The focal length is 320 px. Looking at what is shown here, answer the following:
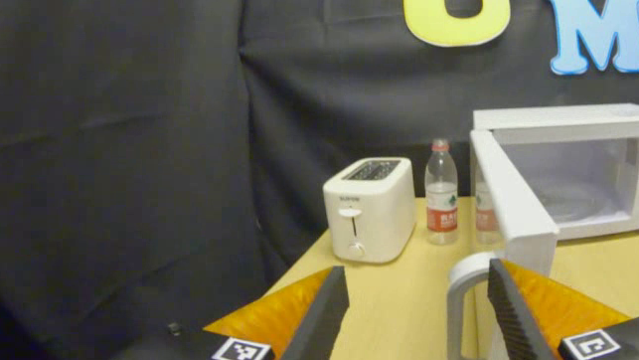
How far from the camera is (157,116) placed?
68.6cm

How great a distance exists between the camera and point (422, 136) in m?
0.814

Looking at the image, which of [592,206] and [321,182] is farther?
[321,182]

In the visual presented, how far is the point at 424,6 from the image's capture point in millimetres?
715

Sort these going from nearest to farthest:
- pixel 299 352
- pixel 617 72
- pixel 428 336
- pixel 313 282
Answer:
1. pixel 299 352
2. pixel 313 282
3. pixel 428 336
4. pixel 617 72

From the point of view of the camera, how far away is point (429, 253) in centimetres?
59.5

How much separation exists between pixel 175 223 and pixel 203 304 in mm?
258

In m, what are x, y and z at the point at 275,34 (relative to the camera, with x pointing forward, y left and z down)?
(0.877, 0.159, -0.487)

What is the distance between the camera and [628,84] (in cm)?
54.1

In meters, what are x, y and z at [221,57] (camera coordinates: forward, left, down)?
(0.843, 0.310, -0.381)

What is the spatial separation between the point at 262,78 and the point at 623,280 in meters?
1.062

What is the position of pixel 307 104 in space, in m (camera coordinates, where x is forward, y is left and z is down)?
(0.911, 0.040, -0.245)

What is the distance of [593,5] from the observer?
0.519m

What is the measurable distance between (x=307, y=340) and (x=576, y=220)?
61.3 centimetres

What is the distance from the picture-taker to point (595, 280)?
349mm

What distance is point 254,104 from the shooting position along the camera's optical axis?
963 millimetres

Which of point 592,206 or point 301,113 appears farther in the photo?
point 301,113

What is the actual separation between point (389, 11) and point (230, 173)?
0.690 metres

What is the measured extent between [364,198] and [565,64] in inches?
27.48

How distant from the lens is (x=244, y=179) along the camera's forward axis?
3.122ft

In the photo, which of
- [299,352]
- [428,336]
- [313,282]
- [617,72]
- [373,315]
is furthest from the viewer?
[617,72]

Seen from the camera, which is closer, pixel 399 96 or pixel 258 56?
pixel 399 96

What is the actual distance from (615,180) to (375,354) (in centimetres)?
59.0
